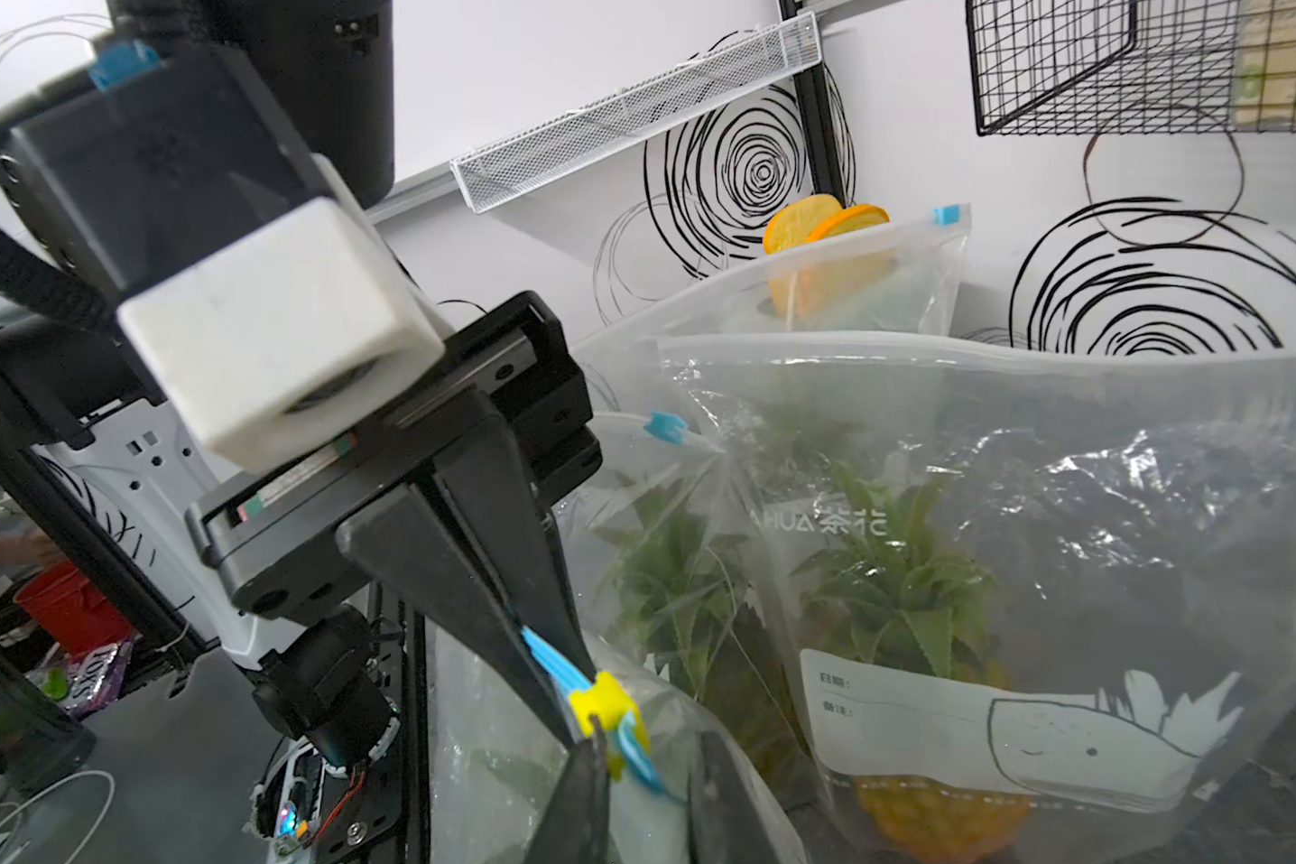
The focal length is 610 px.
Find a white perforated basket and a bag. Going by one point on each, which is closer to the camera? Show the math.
White perforated basket: pixel (523, 161), depth ≈ 69.4 cm
Bag: pixel (1071, 548), depth ≈ 22.0 cm
Comparison: 22.0 < 69.4
Answer: bag
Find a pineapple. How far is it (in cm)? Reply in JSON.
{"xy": [896, 597], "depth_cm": 26.2}
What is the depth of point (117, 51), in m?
0.084
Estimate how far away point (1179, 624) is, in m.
0.206
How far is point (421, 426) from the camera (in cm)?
14.8
